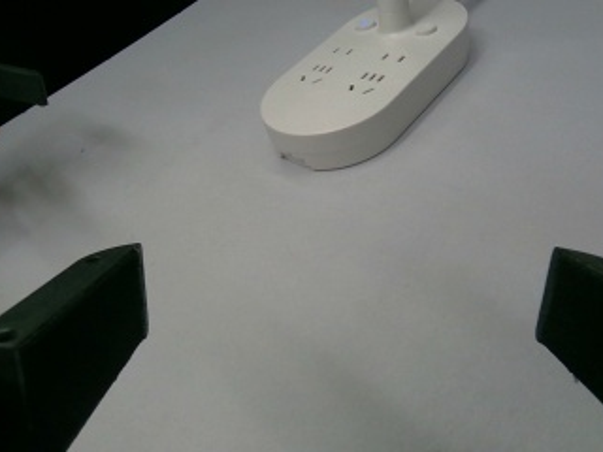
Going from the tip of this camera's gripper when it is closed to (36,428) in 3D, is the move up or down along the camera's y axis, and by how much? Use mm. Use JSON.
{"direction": "down", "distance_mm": 21}

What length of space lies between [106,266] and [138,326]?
16mm

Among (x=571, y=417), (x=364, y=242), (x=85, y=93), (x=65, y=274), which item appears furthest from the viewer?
(x=85, y=93)

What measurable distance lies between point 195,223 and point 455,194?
0.535ft

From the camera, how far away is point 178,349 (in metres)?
0.213

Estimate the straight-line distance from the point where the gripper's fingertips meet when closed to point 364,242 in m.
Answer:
0.112

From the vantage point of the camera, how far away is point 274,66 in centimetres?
38.2

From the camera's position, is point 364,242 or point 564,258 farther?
point 364,242

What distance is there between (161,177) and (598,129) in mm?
289

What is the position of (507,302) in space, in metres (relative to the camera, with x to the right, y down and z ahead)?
(0.089, 0.033, 0.177)

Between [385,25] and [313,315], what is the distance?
21.4 centimetres

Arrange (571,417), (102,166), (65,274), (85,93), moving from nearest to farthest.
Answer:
(65,274)
(571,417)
(102,166)
(85,93)

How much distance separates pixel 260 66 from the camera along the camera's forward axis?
390 millimetres

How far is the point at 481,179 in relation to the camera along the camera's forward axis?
0.225m

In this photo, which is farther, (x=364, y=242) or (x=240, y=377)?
(x=364, y=242)

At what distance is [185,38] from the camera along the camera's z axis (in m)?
0.504

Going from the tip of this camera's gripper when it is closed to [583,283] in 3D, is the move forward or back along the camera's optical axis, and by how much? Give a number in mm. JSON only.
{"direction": "back", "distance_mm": 32}

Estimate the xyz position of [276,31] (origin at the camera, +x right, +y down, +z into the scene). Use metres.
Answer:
(-0.027, -0.208, 0.435)

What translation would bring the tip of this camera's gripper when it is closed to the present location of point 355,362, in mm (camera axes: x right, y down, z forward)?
(16, 52, 68)

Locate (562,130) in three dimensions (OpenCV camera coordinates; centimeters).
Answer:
(14.6, -5.3, 22.9)

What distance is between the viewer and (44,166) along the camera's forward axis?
396 mm

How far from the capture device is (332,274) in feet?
0.703

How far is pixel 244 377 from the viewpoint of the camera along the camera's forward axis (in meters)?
0.192

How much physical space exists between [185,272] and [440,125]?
185mm

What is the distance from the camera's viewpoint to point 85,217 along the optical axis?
0.317m

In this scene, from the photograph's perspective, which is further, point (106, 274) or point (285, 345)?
point (285, 345)

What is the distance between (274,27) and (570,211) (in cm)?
35.9
